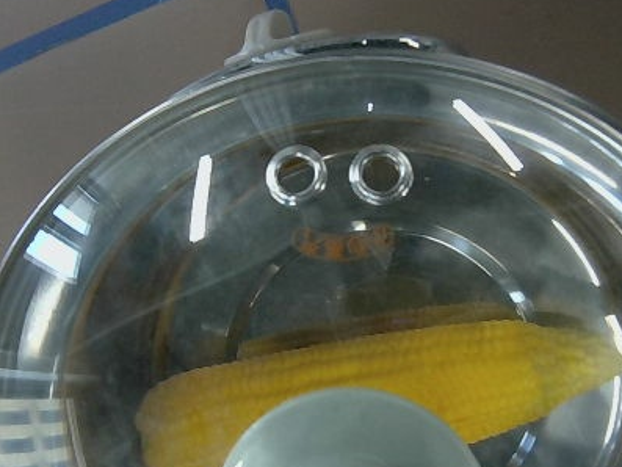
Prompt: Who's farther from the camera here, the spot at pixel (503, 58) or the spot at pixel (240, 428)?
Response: spot at pixel (503, 58)

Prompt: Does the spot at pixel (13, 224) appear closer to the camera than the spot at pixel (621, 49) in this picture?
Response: No

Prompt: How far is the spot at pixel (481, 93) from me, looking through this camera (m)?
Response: 0.195

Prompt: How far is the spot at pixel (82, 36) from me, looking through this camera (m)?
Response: 0.346

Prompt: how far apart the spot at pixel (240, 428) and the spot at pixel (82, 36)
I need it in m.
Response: 0.203

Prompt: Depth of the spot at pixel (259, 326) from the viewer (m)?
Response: 0.279

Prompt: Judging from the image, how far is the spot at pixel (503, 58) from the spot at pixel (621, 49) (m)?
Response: 0.049

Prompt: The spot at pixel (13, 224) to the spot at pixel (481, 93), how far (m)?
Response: 0.258

